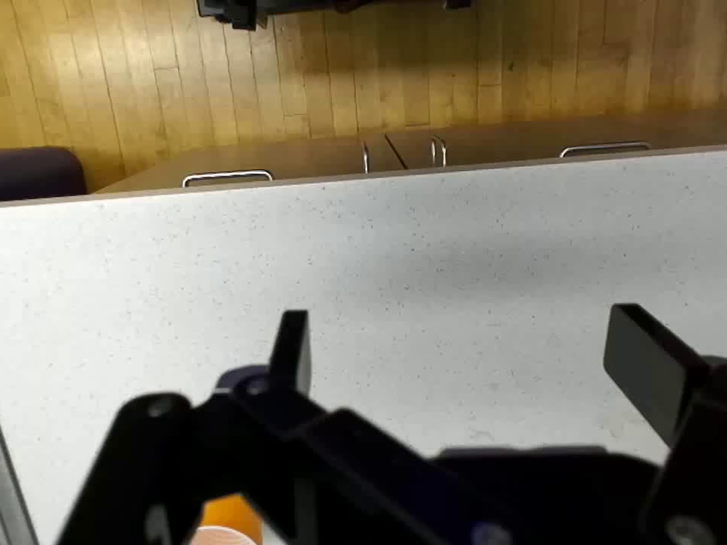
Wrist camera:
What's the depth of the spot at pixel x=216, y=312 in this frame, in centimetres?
Depth: 55.7 centimetres.

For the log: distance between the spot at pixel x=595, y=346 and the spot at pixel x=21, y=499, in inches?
Somewhere around 25.9 inches.

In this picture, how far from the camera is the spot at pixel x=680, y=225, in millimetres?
Its depth is about 540 millimetres.

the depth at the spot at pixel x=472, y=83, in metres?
Approximately 1.293 metres.

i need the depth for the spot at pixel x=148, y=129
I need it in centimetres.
I'd estimate 132.1 centimetres.

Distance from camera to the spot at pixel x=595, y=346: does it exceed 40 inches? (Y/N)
N

